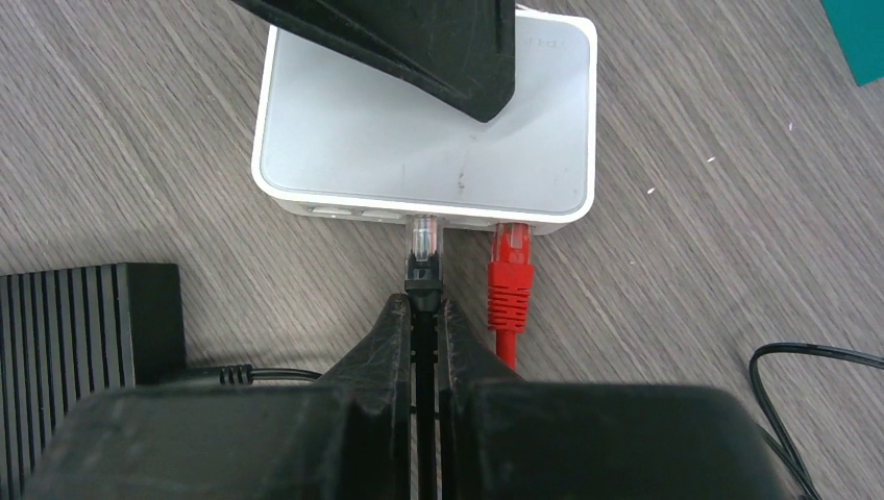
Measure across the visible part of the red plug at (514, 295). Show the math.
Actual size ≈ 1.3 cm
Opposite edges: (487, 292), (530, 298)
Size in the image = √((530 − 487)² + (298 − 292)²) = 43 px
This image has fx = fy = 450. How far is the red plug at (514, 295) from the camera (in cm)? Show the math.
Depth = focal length × actual size / size in the image = 450 × 1.3 / 43 = 13.6 cm
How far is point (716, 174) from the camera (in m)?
0.169
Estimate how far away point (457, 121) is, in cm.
13.4
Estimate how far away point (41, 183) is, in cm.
15.0
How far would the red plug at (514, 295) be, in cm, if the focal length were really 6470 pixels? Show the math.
Depth = focal length × actual size / size in the image = 6470 × 1.3 / 43 = 195.6 cm
